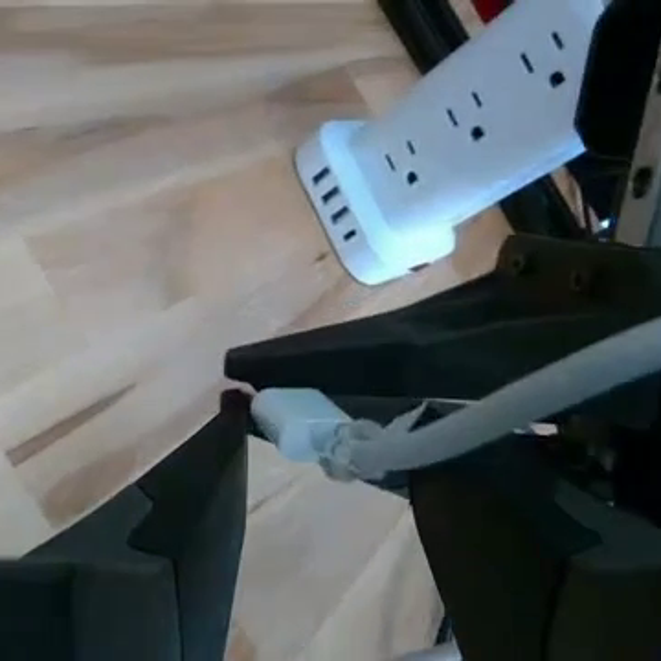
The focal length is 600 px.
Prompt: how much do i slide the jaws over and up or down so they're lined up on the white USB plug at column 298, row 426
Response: To point right at the white USB plug at column 298, row 426, I need to shift 7mm left and 6mm up.

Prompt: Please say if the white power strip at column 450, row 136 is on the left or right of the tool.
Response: The side of the gripper that the white power strip at column 450, row 136 is on is the right.

